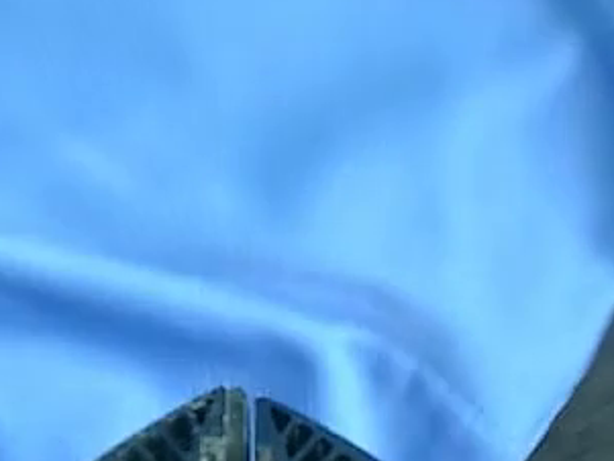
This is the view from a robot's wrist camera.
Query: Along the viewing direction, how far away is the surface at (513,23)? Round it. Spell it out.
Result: Six inches
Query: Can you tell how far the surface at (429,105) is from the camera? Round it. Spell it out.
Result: Six inches
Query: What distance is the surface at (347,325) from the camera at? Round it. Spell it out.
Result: Six inches
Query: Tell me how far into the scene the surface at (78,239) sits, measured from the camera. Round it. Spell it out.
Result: Five inches
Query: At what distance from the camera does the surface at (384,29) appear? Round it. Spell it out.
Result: Six inches
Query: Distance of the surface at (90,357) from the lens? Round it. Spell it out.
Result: Five inches
